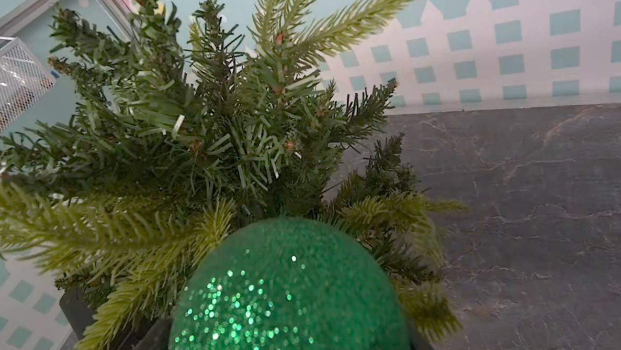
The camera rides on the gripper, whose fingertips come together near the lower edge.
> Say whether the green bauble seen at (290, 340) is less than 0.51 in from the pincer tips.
no
